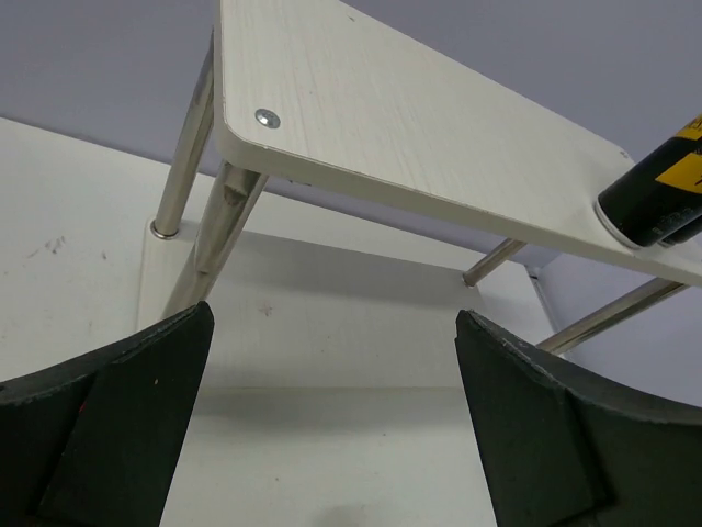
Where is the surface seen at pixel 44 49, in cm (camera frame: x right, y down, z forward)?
(-33.3, -23.6, 46.4)

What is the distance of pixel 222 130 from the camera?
0.606 feet

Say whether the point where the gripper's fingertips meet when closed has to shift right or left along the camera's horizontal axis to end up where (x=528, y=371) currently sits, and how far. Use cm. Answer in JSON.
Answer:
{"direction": "right", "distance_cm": 4.4}

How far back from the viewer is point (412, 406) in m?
0.58

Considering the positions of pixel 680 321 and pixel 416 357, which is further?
pixel 680 321

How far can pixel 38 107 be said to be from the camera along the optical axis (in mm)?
515

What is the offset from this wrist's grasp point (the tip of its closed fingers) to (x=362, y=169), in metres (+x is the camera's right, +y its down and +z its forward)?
(0.012, -0.065, 0.063)

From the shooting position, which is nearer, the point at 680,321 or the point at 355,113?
the point at 355,113

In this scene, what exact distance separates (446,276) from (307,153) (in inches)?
20.28

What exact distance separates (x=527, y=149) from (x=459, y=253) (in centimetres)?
51.3

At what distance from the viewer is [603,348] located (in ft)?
2.78

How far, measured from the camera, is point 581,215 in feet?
1.07

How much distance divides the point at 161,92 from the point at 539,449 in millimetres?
568

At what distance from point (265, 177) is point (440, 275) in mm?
496

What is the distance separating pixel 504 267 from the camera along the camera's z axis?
2.965ft

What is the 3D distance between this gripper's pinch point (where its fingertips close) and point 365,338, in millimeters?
383

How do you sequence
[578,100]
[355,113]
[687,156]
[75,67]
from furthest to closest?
[578,100], [75,67], [687,156], [355,113]

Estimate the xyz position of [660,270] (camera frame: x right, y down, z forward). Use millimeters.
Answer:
(269, 4, 367)

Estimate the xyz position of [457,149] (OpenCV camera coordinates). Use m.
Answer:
(0.071, -0.076, 0.281)

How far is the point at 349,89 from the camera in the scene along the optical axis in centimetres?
25.3

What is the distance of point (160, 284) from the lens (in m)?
0.43

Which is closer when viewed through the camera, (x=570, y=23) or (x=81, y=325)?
(x=81, y=325)

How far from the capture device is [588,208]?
0.34 metres

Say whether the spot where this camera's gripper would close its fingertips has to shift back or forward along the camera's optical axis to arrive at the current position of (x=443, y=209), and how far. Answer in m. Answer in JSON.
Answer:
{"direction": "forward", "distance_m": 0.094}

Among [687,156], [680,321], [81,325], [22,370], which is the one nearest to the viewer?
[687,156]

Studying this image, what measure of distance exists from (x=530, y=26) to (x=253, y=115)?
46.5 centimetres

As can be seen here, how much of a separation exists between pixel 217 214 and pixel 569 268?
0.90m
